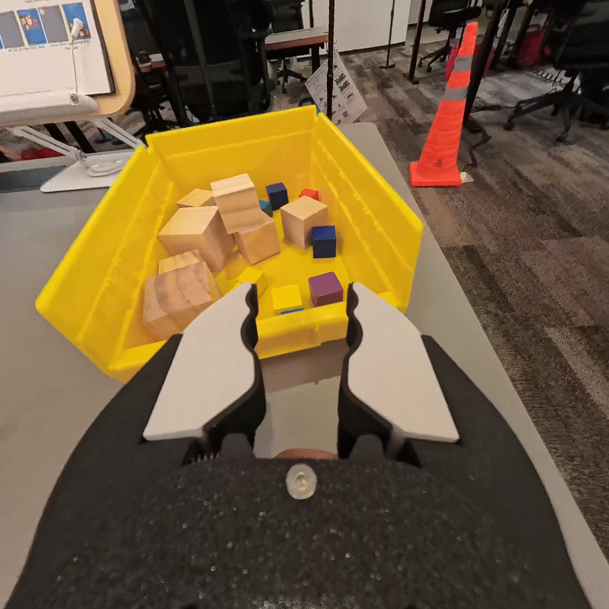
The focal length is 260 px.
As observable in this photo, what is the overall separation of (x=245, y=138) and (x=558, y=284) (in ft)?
4.420

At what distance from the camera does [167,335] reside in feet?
0.656

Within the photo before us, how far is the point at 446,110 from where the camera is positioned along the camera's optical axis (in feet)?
4.640

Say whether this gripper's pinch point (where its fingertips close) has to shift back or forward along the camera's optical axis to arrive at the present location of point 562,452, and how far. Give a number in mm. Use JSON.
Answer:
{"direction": "forward", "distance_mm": 558}

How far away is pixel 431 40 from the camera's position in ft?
14.876

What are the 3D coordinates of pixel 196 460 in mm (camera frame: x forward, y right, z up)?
(61, -26, -37)

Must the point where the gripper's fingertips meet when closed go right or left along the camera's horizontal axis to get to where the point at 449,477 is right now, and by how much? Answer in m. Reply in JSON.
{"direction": "right", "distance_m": 0.031}

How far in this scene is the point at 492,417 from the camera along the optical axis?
0.214ft

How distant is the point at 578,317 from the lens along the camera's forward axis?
95.3 centimetres

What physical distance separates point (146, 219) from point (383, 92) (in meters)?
3.989

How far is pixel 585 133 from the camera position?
1887 millimetres

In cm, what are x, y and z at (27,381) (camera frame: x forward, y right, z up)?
(22.4, -24.3, -6.8)

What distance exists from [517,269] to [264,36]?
1744 millimetres

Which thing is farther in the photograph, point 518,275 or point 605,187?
point 605,187

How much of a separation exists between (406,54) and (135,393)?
6.566m

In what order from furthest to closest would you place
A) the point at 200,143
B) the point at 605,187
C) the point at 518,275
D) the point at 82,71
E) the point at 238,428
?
the point at 605,187, the point at 518,275, the point at 82,71, the point at 200,143, the point at 238,428

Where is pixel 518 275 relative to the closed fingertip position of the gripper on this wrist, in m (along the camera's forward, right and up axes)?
(0.967, 0.932, 0.116)

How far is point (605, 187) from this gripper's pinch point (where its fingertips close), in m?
2.236

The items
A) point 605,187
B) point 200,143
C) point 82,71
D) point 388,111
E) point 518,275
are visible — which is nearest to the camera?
point 200,143

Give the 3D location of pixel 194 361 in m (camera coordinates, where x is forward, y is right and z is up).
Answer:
(0.080, -0.034, -0.018)

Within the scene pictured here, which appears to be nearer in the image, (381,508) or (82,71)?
(381,508)

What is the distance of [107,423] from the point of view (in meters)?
0.062

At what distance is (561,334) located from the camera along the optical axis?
0.919m

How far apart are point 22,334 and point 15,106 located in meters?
0.351

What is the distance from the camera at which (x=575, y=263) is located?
1.118 meters

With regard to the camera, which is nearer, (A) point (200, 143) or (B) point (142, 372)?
(B) point (142, 372)

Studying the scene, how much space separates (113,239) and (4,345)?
182 millimetres
